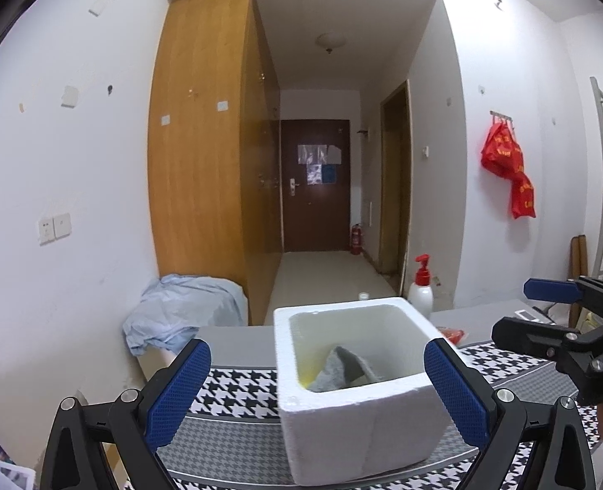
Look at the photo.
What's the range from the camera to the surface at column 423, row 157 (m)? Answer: Roughly 1.75 m.
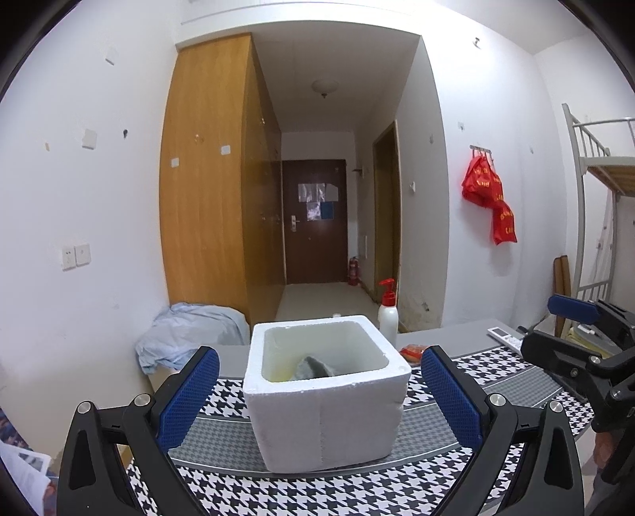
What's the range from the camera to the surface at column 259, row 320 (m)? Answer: Roughly 1.81 m.
